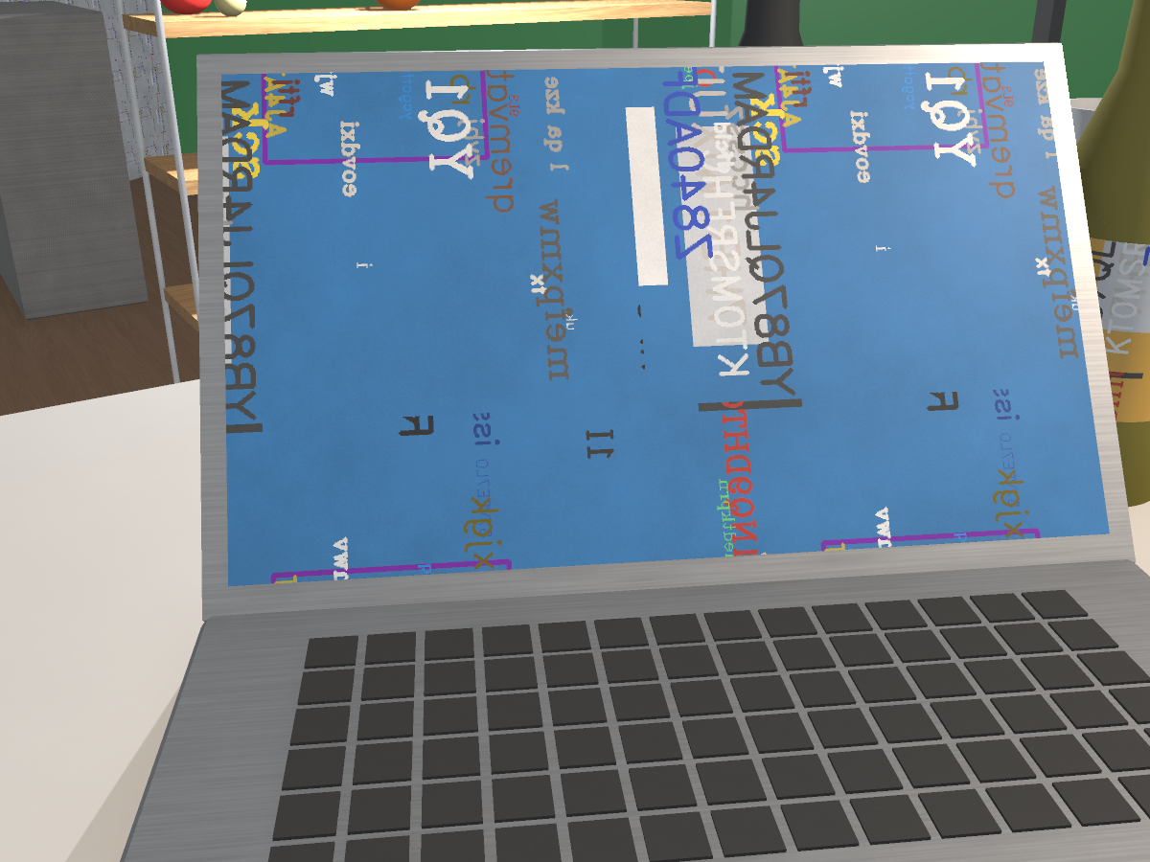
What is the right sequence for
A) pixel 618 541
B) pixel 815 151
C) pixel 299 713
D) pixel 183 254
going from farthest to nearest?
pixel 183 254 → pixel 815 151 → pixel 618 541 → pixel 299 713

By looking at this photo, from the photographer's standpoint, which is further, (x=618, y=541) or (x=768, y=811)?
(x=618, y=541)

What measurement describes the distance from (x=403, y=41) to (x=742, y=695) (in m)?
4.432

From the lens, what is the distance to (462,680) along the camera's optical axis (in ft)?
1.160

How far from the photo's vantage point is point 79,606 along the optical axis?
0.418 metres

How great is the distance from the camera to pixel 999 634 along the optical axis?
378 mm

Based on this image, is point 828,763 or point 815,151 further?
point 815,151

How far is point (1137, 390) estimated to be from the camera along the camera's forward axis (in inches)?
18.37

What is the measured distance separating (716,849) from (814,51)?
306 mm

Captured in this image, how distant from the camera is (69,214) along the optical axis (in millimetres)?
2797

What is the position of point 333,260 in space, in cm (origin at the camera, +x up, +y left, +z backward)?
(6.2, 8.8, -41.4)

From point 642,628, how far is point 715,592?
37 mm

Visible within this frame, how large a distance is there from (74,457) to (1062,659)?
437 millimetres

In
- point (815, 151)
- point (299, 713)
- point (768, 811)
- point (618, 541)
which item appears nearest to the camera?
point (768, 811)

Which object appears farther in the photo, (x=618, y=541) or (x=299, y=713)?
(x=618, y=541)

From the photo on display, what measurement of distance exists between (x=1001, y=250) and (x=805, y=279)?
0.079 metres

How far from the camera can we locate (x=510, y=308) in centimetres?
41.7

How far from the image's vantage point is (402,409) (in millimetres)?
408

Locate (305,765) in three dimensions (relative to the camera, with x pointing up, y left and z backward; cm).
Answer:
(-9.4, 7.5, -31.7)

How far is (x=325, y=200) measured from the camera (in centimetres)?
41.8

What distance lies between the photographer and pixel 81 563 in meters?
0.448

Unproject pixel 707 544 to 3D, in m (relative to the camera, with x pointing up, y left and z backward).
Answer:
(-0.041, -0.048, -0.409)

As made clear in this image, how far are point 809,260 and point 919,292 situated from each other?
4.4 centimetres
